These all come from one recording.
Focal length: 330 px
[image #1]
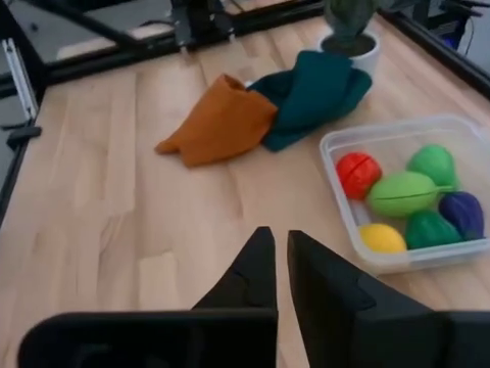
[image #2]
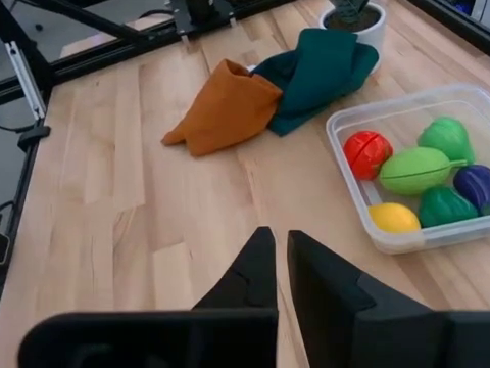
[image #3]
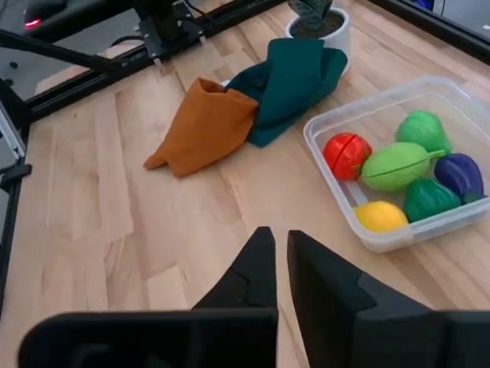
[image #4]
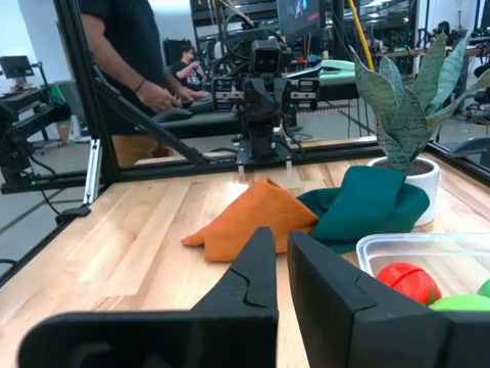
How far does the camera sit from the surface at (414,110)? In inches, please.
Around 15.8 inches

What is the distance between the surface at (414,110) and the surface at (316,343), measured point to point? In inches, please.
Around 15.6 inches

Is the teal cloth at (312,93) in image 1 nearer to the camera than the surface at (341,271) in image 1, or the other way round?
The surface at (341,271) in image 1

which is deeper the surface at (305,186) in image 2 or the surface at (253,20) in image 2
The surface at (253,20) in image 2

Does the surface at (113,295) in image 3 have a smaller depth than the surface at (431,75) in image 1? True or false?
True

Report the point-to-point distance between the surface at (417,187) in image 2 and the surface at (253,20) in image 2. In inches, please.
Around 21.1 inches

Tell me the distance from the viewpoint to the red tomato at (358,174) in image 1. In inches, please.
Around 14.5 inches

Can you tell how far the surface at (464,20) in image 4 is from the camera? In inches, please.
Around 152.6 inches

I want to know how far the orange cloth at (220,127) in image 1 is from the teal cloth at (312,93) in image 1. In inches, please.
Around 5.3 inches

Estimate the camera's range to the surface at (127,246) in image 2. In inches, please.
Around 16.3 inches

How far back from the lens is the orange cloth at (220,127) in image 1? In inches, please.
Around 17.9 inches

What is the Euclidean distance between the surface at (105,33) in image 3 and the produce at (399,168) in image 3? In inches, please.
Around 35.9 inches

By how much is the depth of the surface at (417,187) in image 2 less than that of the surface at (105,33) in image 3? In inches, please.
23.7 inches

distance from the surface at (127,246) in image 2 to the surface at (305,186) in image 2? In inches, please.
Around 9.2 inches

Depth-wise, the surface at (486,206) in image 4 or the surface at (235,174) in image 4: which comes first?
The surface at (486,206) in image 4

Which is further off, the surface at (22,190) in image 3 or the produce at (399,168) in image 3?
The surface at (22,190) in image 3

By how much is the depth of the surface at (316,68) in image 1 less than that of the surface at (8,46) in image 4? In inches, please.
148.5 inches

